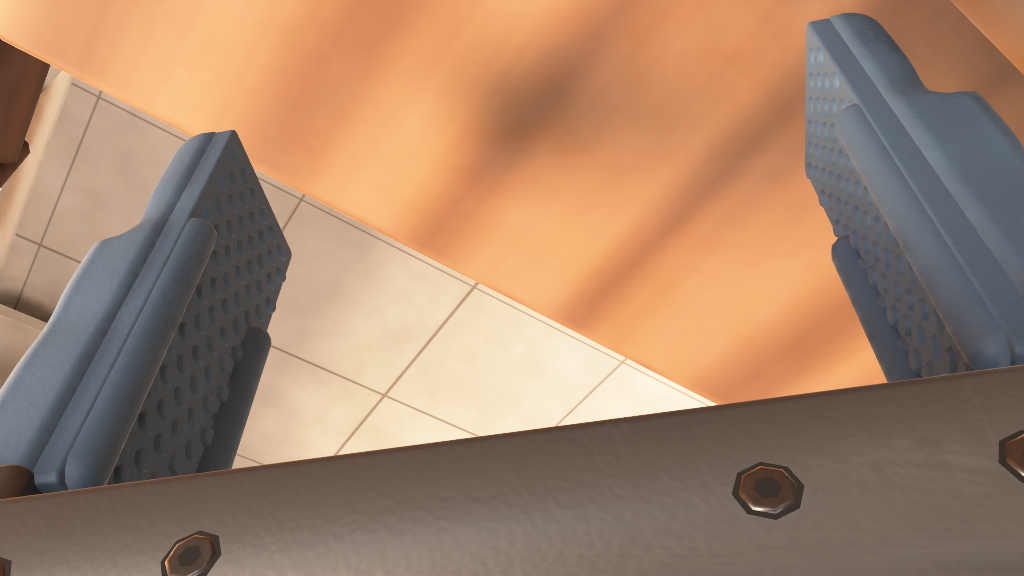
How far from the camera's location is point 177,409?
4.61 inches

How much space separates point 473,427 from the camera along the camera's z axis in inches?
63.09

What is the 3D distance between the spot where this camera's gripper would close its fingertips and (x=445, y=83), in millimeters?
43

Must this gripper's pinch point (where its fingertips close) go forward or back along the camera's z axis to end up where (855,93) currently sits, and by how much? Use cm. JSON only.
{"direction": "back", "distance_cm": 3.4}

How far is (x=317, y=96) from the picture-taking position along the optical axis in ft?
0.619

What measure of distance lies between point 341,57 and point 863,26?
0.104 m

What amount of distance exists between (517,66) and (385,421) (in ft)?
4.782

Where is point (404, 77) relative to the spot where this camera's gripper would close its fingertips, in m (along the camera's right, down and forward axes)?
(-0.025, -0.021, 0.034)

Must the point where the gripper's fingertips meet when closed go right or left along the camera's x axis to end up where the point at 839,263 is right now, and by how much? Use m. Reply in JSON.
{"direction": "right", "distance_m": 0.046}

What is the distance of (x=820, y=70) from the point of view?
132 millimetres

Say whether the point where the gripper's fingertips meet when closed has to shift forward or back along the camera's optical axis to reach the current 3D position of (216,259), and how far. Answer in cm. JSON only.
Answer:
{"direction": "back", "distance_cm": 1.8}

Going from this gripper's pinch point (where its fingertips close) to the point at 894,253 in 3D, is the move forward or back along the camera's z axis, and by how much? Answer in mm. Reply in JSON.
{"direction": "back", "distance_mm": 42}

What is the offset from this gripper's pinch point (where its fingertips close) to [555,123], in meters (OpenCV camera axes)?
(0.007, -0.012, 0.041)

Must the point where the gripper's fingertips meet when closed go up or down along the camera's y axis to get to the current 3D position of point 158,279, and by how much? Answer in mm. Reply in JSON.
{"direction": "down", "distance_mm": 23}

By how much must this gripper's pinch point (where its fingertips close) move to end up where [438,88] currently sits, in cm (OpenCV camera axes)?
(-1.8, -1.9, 3.6)

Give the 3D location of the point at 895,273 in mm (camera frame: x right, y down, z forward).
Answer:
(48, -2, 108)

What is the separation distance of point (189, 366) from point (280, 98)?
0.086 metres

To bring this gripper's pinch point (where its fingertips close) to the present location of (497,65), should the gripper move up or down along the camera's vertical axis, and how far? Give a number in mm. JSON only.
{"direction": "up", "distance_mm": 23}

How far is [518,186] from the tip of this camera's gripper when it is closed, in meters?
0.052

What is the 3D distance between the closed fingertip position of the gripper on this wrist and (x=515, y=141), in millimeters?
45
